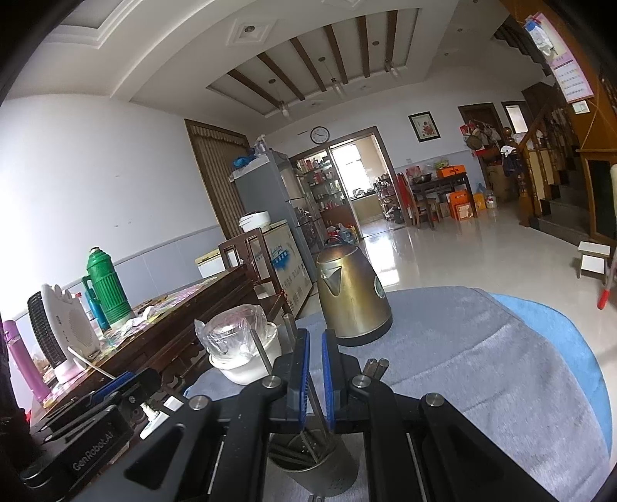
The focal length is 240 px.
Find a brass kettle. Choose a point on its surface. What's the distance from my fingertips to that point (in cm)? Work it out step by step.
Where the fingertips would meet: pixel (314, 338), depth ≈ 12.9 cm
Brass kettle: pixel (356, 309), depth ≈ 47.5 cm
Ahead = object depth − fingertip depth = 47.5 − 12.9 = 34.6 cm
Right of the fingertips ≈ 9.0 cm
Down from the fingertips ≈ 3.7 cm
Total distance = √(ahead² + right² + down²) = √(34.6² + 9.0² + 3.7²) = 35.9 cm
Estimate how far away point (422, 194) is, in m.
3.498
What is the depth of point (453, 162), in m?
3.487
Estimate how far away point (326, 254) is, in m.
0.494
